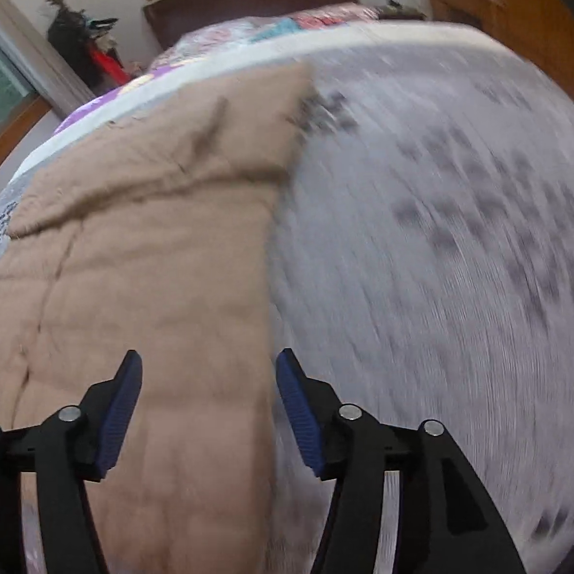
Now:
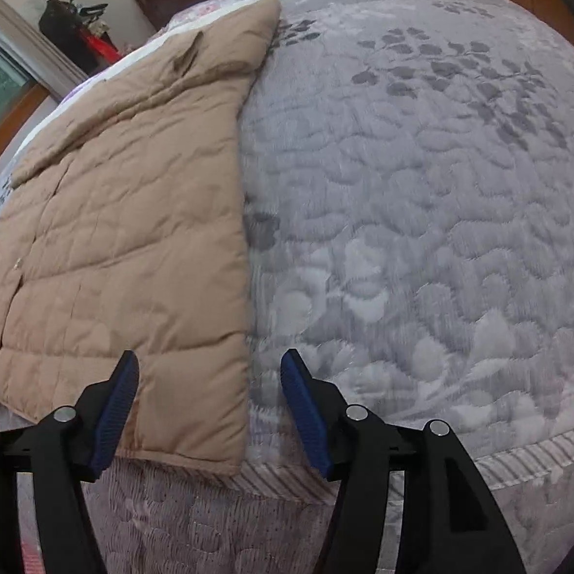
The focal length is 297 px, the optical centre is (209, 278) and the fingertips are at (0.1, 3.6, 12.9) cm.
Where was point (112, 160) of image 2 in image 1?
[124, 264]
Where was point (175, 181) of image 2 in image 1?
[199, 320]
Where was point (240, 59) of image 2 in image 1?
[272, 160]
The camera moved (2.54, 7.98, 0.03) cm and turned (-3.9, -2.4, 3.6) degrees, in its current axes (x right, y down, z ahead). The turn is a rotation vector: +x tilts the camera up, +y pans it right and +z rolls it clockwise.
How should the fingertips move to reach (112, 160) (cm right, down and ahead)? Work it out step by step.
Match in image 1: (124, 264)
Lens distortion: too large to triangulate
Estimated depth ≈ 23.6 cm
Right of the camera ≈ -8.5 cm
Down from the camera ≈ -10.3 cm
From the fingertips = (right, down, depth) - fingertips = (-8.5, -10.3, 23.6) - (0.1, 3.6, 12.9) = (-8.6, -13.9, 10.7) cm
Is that point where the fingertips would close? no
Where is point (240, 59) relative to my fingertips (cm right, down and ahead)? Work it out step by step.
Match in image 1: (272, 160)
Lens distortion: too large to triangulate
Estimated depth ≈ 21.3 cm
Right of the camera ≈ 2.8 cm
Down from the camera ≈ -19.6 cm
From the fingertips = (right, down, depth) - fingertips = (2.8, -19.6, 21.3) - (0.1, 3.6, 12.9) = (2.7, -23.2, 8.4) cm
Is that point where the fingertips would close? no
